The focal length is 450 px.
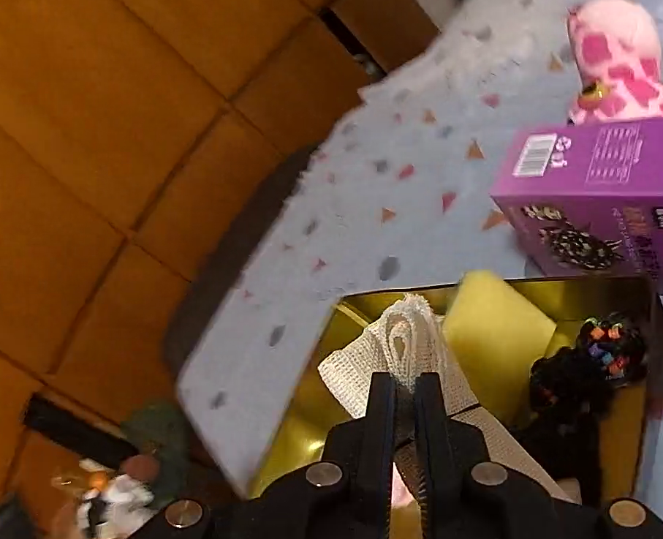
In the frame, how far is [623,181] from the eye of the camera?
0.184 meters

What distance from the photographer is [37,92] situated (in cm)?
77.2

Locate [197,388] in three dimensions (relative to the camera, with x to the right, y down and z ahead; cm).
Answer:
(-20.3, 17.5, 63.6)

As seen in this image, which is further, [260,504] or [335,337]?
[335,337]

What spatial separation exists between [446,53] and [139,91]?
679mm

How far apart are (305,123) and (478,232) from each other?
2.823 feet

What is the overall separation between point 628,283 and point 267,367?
0.415m

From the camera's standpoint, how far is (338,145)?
0.767 meters

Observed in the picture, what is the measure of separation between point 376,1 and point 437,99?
87.4 centimetres

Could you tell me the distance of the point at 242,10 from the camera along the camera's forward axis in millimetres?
1014

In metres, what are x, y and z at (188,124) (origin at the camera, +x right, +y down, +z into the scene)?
(-0.344, -0.334, 0.984)

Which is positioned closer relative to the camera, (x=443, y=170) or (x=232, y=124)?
(x=443, y=170)

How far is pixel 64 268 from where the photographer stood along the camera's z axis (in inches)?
33.50

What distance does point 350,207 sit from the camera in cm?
60.3

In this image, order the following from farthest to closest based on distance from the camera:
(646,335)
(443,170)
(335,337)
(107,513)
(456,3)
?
(456,3), (107,513), (443,170), (335,337), (646,335)

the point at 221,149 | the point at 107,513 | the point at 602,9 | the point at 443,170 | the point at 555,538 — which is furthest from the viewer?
the point at 221,149

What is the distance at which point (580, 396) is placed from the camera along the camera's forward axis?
0.220 m

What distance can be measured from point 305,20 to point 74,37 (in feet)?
2.052

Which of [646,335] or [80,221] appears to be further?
[80,221]

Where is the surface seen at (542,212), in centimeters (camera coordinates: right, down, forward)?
(11.9, -3.3, 23.3)

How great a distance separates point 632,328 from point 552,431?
0.075 m

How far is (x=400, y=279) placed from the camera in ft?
1.437

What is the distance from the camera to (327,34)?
1.157m
